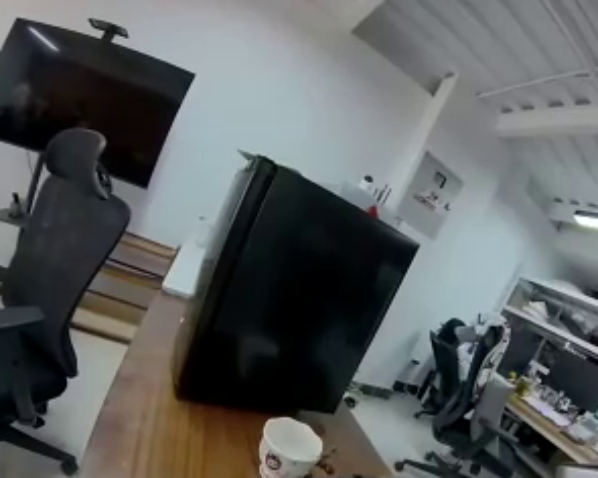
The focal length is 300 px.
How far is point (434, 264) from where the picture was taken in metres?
2.521

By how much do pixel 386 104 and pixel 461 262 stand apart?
60.14 inches

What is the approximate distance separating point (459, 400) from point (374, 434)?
0.738m

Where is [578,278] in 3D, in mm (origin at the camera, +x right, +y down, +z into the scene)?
(4147, 321, 3490)

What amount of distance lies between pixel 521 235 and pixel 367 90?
226.8cm

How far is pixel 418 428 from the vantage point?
7.044 ft

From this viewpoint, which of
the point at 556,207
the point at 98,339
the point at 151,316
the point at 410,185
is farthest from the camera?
the point at 556,207

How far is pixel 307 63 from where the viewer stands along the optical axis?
2216 millimetres

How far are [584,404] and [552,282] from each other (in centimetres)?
172.7

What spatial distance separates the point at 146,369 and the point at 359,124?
225.0 centimetres

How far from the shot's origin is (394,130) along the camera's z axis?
96.41 inches

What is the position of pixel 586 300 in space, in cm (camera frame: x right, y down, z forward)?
(300.6, 45.2, 236.3)

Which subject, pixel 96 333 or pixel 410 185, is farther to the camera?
pixel 410 185

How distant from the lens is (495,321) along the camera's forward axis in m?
1.480

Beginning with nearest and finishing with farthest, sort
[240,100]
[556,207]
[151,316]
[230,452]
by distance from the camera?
[230,452] < [151,316] < [240,100] < [556,207]

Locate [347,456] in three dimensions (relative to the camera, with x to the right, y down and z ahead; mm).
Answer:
(94, 459, 534)

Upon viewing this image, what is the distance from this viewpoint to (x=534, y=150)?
2586 millimetres

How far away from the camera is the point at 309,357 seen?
1.981ft

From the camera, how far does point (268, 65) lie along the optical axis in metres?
2.150

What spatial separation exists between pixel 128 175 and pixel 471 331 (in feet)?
7.219

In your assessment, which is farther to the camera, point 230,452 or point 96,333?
point 96,333

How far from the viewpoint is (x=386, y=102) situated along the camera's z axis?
7.889ft
